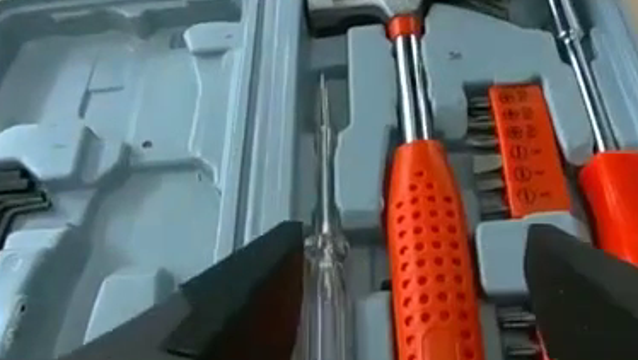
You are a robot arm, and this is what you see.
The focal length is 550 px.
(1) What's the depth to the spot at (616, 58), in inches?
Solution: 6.9 inches.
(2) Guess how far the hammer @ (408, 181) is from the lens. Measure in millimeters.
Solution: 162 millimeters.
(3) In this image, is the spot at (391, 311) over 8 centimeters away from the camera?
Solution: Yes.
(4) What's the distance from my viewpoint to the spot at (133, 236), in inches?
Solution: 7.4 inches.
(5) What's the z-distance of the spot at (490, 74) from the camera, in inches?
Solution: 7.1 inches.
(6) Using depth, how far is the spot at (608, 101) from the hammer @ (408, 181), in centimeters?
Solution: 7.3 centimeters.
